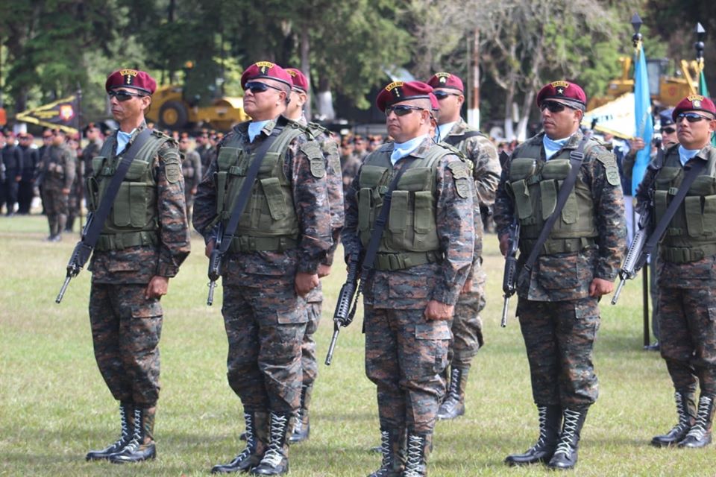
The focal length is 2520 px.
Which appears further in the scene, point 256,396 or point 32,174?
point 32,174

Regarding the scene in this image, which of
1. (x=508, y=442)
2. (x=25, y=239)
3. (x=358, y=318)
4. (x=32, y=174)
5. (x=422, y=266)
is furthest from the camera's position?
(x=32, y=174)

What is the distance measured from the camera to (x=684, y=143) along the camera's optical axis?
16750 millimetres

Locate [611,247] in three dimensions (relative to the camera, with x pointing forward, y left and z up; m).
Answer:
(14.93, -1.50, -0.06)

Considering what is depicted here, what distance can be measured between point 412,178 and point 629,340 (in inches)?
519

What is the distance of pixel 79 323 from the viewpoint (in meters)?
27.9

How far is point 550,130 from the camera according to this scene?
15211 millimetres

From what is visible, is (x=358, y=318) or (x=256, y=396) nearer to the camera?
(x=256, y=396)

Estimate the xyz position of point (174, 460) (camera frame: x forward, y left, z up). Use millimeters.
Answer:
(15391, 1118, -1359)

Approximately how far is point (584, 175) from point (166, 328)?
1289cm

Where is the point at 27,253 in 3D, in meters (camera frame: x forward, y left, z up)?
(43.25, 5.68, -0.26)

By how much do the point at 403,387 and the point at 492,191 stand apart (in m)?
4.65

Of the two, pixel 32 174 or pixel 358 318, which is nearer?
pixel 358 318

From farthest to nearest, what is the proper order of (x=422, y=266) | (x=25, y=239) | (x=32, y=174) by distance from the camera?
(x=32, y=174), (x=25, y=239), (x=422, y=266)

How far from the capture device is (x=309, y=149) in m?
14.3

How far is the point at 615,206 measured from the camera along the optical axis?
14922mm

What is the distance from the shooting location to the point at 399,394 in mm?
13961

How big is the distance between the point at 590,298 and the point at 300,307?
5.93ft

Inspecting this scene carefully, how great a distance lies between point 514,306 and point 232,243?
17992 millimetres

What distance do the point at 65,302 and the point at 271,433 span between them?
679 inches

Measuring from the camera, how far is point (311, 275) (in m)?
14.2

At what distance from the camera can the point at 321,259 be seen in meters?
14.3

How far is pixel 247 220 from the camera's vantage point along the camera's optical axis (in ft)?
47.1
